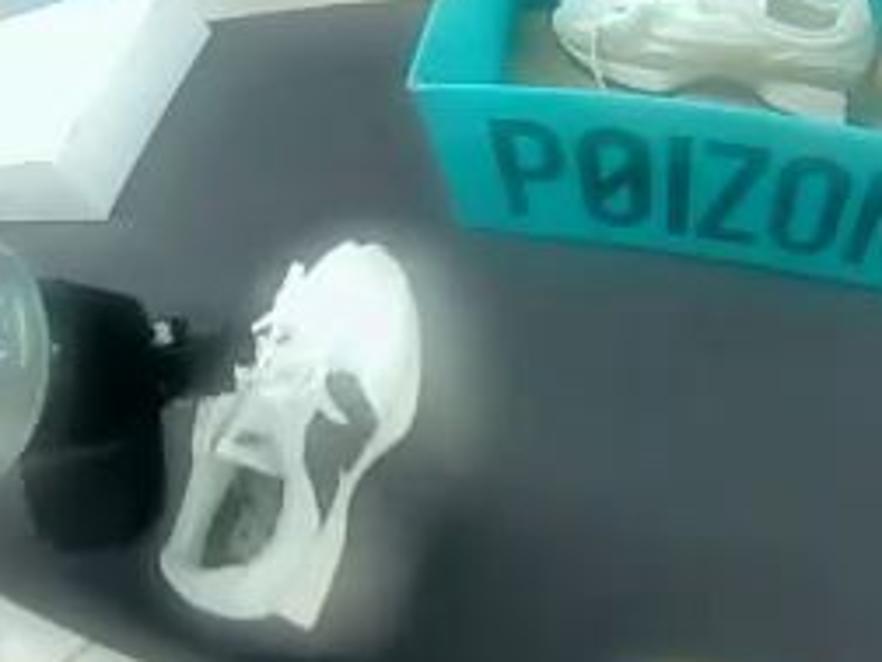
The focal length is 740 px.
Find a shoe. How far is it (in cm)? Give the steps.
Position in the image: (323, 404)
Edges: (211, 610), (383, 254)
Size in the image = √((383 − 211)² + (610 − 254)²) = 395 px
Real size ≈ 27.8 cm
Depth = focal length × real size / size in the image = 740 × 27.8 / 395 = 52.1 cm
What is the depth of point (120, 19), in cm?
71.1
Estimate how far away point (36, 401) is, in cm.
24.0
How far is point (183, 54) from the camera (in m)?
0.77
